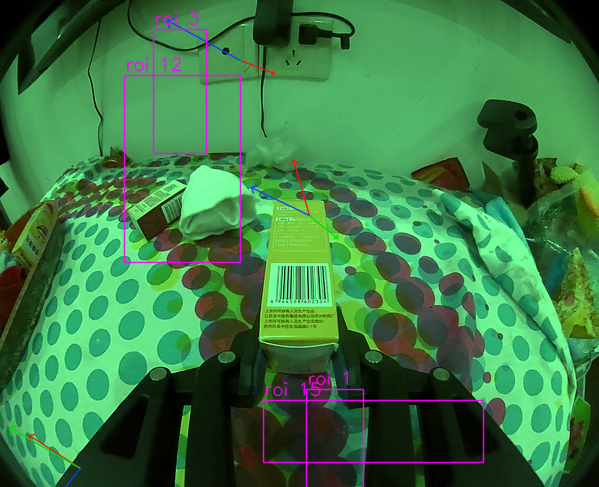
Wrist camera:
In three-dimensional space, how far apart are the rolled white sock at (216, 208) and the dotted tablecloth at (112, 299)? 119 millimetres
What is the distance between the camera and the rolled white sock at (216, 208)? 170 millimetres
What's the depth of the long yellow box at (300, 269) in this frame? 100 millimetres
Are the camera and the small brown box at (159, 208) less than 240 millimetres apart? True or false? true
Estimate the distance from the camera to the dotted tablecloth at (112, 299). 141 millimetres
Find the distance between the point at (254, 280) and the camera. 163 millimetres
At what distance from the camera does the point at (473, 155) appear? 236 millimetres
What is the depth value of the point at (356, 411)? 103 millimetres
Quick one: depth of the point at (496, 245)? 160 millimetres
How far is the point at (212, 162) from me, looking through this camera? 293 millimetres
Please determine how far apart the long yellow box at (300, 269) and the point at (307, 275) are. 4 millimetres
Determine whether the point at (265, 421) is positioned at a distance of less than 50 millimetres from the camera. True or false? false
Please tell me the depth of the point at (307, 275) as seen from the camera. 98 millimetres
